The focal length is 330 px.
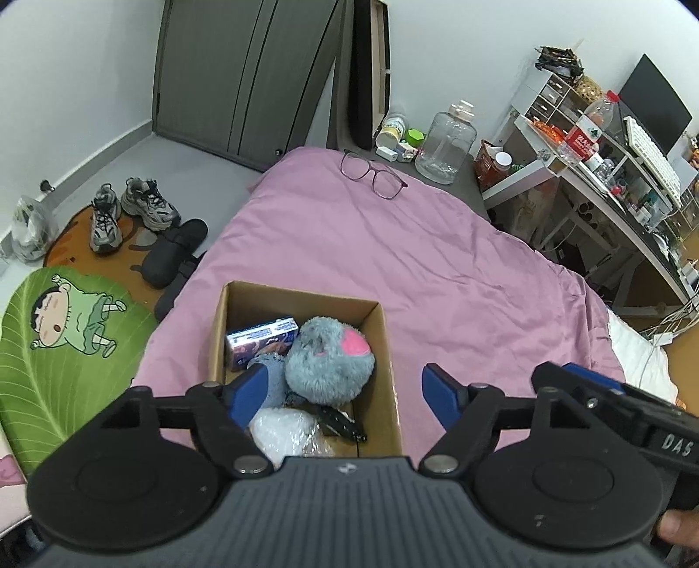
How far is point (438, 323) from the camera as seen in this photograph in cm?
46.0

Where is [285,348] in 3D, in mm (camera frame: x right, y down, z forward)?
(-62, 59, 325)

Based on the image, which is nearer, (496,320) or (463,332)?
(463,332)

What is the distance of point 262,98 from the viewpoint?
3.492 feet

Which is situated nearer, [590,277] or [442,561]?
[442,561]

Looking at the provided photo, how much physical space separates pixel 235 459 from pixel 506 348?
49.8 cm

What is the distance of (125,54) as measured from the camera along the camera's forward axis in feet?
2.525

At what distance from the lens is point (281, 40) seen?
88.1 centimetres

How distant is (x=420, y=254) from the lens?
533 mm

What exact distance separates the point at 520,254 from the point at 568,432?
0.682 metres

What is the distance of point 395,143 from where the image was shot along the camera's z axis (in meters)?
0.796

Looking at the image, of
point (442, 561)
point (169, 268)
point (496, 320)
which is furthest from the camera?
point (169, 268)

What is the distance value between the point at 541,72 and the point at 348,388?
1019mm

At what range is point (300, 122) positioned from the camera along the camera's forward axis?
3.660 ft

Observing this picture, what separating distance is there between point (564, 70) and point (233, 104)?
1204mm

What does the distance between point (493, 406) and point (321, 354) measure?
0.207 m

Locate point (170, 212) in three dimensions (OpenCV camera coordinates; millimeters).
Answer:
(-564, -251, 915)

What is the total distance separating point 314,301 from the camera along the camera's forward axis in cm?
31.1

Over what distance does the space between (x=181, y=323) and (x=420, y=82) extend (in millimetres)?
1033

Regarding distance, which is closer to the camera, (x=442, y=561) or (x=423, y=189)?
(x=442, y=561)

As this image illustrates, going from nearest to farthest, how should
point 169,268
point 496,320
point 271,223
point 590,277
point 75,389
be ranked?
point 271,223 < point 496,320 < point 75,389 < point 169,268 < point 590,277

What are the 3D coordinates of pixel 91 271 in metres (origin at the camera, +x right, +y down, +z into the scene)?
(-0.762, -0.058, 0.756)

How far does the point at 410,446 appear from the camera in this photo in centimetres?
33.7
